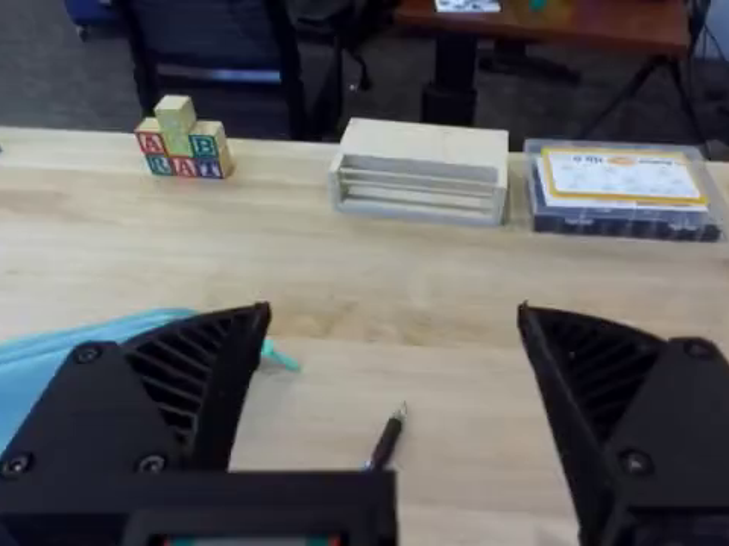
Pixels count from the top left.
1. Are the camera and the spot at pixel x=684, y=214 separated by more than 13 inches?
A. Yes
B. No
A
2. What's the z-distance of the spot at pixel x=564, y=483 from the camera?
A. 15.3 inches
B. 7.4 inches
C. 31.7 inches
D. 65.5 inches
A
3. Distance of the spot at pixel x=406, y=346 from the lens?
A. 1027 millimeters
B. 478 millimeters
B
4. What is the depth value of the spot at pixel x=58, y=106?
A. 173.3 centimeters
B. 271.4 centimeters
B
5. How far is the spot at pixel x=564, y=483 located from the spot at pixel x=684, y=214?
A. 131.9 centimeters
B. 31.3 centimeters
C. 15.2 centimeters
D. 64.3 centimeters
B
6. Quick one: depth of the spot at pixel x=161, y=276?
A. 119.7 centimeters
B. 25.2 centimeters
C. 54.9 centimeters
C
